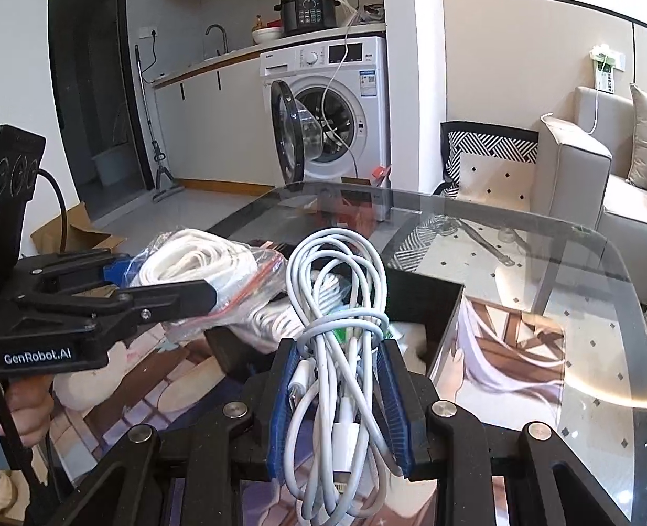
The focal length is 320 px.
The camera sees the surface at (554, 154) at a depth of 79 cm.
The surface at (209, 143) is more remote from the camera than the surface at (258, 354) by 172 cm.
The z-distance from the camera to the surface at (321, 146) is 121 cm.
